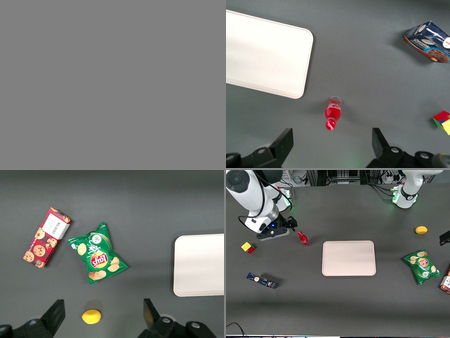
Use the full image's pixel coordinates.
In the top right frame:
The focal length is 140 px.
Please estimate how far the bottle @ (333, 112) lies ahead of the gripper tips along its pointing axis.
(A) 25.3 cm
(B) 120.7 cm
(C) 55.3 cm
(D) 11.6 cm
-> (A)
